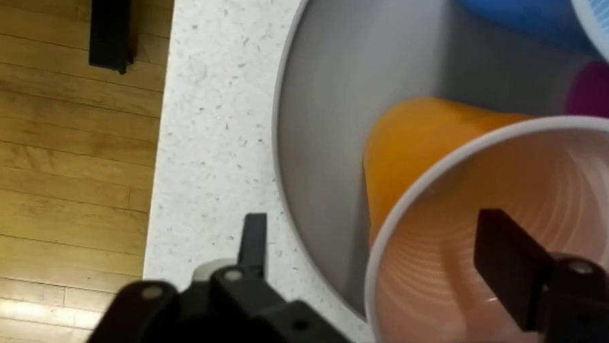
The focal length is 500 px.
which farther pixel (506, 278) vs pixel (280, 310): pixel (506, 278)
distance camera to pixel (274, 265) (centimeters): 26.3
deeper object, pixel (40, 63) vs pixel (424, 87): pixel (40, 63)
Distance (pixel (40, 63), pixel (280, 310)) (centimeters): 110.2
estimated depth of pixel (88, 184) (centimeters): 111.1
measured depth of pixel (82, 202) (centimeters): 112.4
